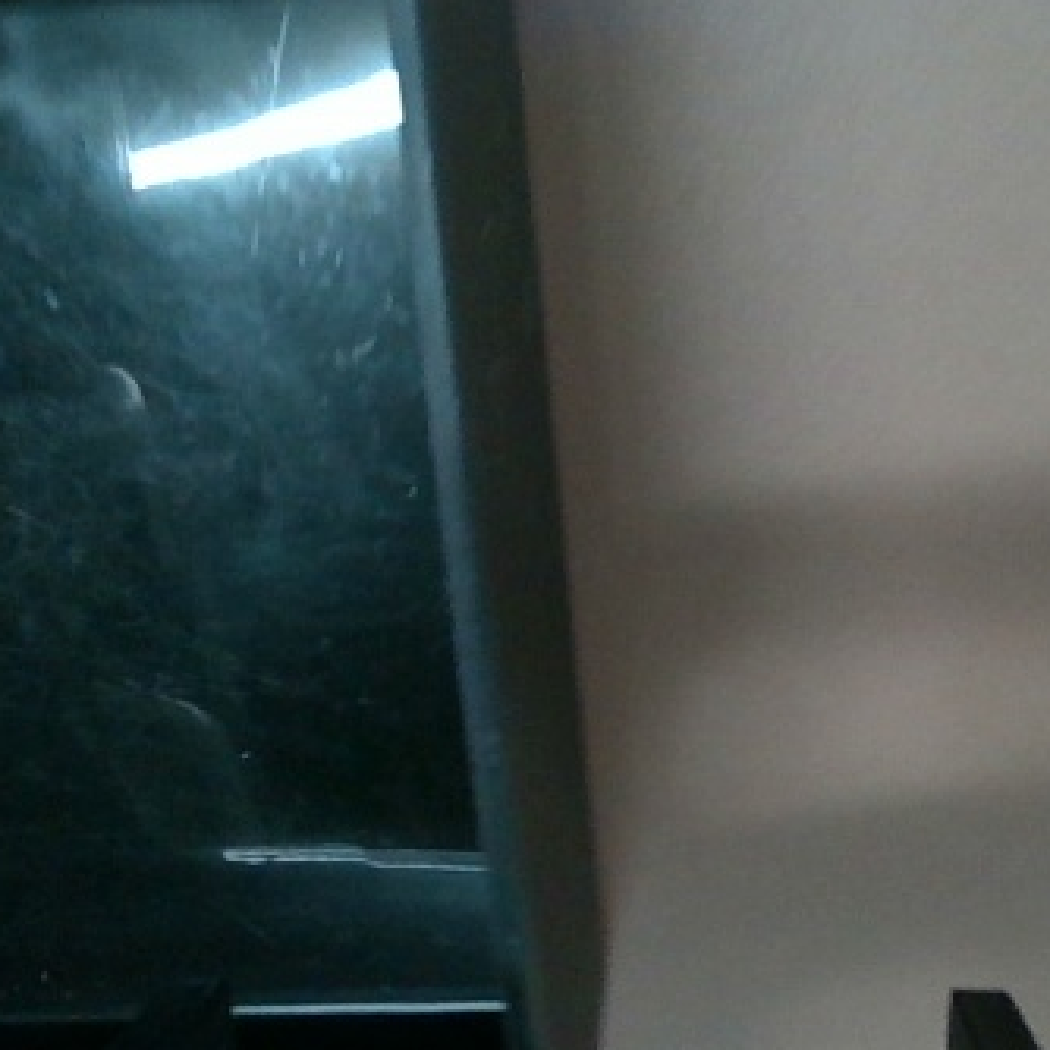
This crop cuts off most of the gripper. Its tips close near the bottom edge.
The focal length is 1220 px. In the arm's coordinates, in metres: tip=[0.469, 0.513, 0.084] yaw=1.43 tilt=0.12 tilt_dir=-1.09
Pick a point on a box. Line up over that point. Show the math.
Box: at (121, 627)
Spot straight below the gripper: (670, 781)
Gap right in the image: about -0.114 m
Gap up in the image: about 0.033 m
Image right, in the arm's axes = (cos(yaw), sin(yaw)) = (cos(1.43), sin(1.43)) = (0.140, 0.990)
Image up, in the arm's axes = (-sin(yaw), cos(yaw)) = (-0.990, 0.140)
Move = gap right * image right + gap up * image up = -0.114 * (0.140, 0.990) + 0.033 * (-0.990, 0.140) = (-0.049, -0.108) m
New position = tip + move = (0.469, 0.513) + (-0.049, -0.108) = (0.420, 0.405) m
Length of the move = sqrt((-0.049)^2 + (-0.108)^2) = 0.119 m
Lined up before moving (within 0.02 m)? 0.119 >= 0.02, so no
